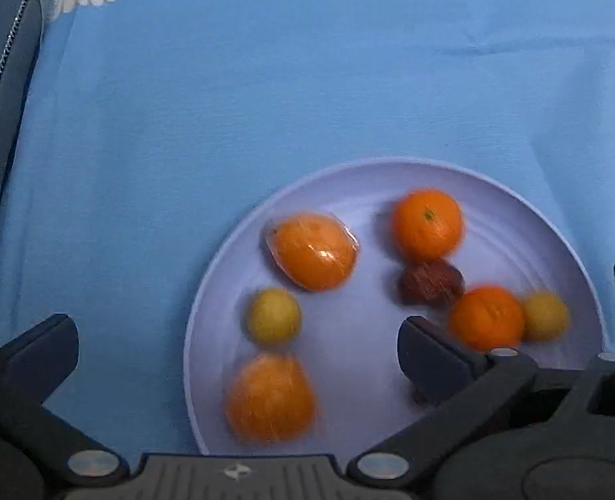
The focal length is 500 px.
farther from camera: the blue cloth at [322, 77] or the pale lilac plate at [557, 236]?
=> The more distant is the blue cloth.
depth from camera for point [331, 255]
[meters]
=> That's 0.225 meters.
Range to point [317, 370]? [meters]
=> Roughly 0.224 meters from the viewpoint.
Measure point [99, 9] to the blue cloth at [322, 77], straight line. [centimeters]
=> approx 20.4 centimeters
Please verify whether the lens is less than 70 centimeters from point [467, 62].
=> yep
